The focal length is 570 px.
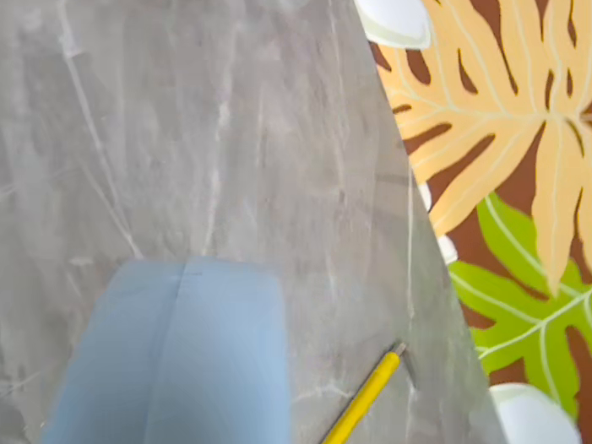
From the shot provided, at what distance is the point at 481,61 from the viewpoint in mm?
497

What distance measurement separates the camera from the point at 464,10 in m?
0.49

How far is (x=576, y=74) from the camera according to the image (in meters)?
0.47

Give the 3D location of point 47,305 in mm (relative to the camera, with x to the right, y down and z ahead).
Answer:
(-93, 29, 198)

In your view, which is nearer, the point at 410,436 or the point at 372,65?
the point at 410,436

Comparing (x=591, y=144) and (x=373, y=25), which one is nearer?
(x=591, y=144)

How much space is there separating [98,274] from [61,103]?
6.9 centimetres

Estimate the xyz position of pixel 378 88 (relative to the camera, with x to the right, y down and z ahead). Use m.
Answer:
(0.056, -0.095, 0.483)

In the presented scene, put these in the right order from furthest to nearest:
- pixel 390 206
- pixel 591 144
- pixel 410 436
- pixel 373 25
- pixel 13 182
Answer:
pixel 373 25 > pixel 591 144 > pixel 390 206 > pixel 410 436 > pixel 13 182

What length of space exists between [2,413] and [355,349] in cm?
23.4

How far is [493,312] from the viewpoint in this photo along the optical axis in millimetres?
543

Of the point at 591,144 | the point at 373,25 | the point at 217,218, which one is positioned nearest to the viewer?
the point at 217,218

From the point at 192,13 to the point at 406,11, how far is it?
0.809 feet

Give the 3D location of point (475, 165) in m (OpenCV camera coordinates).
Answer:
(0.135, -0.040, 0.519)

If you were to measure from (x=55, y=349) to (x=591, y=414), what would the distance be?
1.542 ft

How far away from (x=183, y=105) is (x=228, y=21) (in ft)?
0.24

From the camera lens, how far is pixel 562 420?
540mm

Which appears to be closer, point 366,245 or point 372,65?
point 366,245

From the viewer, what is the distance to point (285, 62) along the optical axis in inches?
14.92

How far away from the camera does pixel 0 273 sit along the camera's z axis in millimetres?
185

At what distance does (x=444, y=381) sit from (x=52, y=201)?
33.6 cm

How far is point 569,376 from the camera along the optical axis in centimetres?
52.9

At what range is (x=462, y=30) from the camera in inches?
19.61
